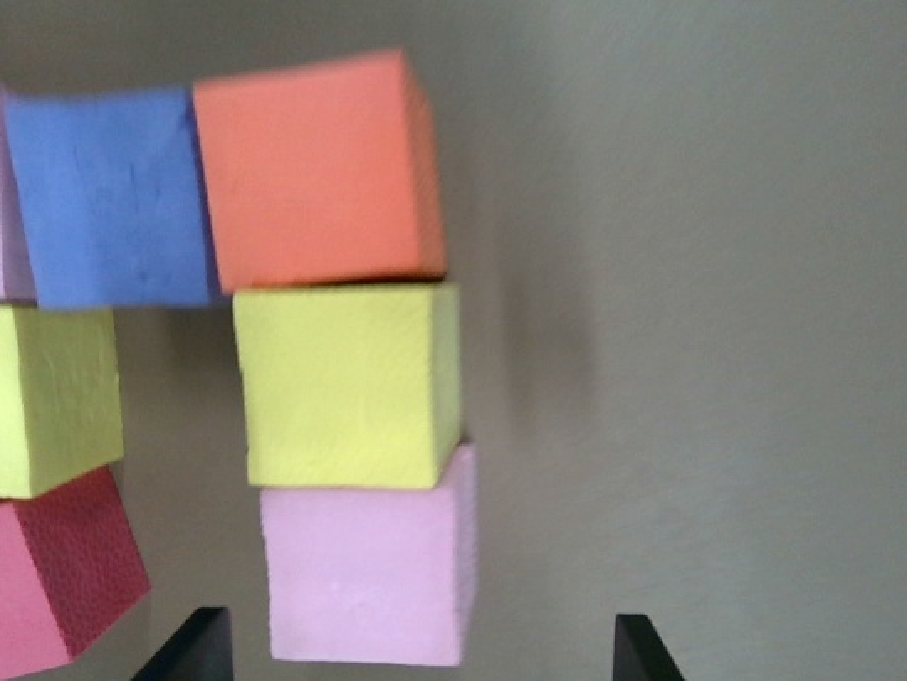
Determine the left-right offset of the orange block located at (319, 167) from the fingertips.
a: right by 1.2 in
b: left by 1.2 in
b

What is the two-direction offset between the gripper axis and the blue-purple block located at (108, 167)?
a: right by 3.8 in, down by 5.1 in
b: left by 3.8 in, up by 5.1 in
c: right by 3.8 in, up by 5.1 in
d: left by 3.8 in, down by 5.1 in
b

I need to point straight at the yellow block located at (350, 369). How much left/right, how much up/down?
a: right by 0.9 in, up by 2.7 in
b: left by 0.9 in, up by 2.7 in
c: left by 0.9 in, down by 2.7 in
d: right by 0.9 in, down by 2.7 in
b

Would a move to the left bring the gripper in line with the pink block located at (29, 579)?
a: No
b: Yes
b

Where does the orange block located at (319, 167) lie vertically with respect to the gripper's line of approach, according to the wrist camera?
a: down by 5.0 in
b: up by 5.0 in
b

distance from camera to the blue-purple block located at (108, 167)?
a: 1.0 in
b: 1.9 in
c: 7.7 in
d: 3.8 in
c

